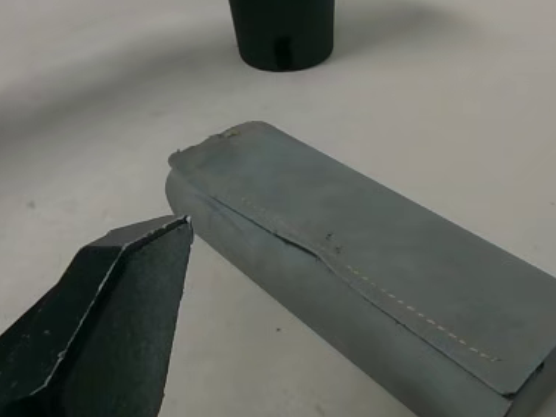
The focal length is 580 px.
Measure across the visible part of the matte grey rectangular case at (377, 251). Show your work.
True size ~ 5.2 cm
Opposite edges: (315, 331), (415, 204)
Size in the image = sqrt((415 - 315)**2 + (331 - 204)**2) = 162 px
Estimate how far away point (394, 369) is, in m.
0.16
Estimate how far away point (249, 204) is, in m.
0.20
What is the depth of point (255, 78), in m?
0.34
